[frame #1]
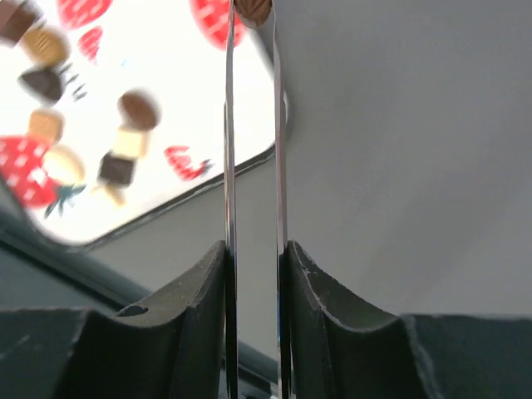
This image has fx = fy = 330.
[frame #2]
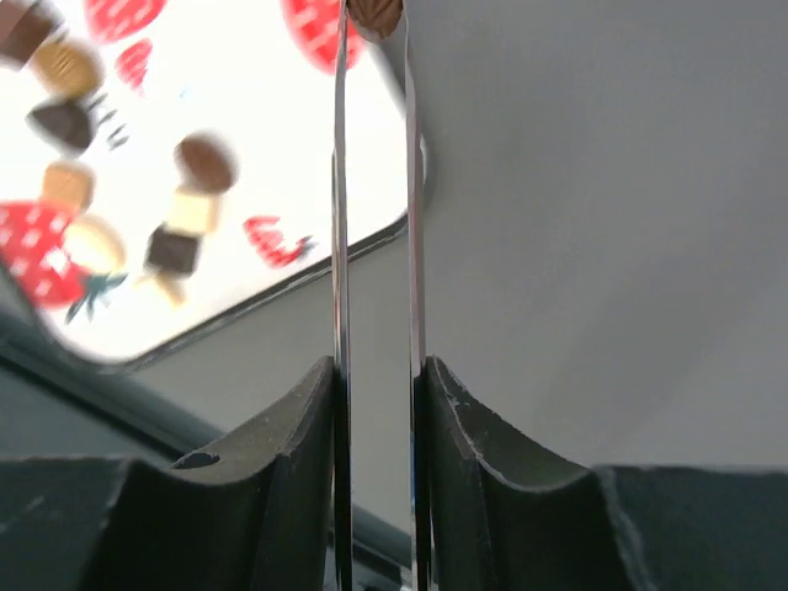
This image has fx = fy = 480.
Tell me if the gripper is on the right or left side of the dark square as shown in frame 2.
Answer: right
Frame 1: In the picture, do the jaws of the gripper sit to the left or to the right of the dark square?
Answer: right
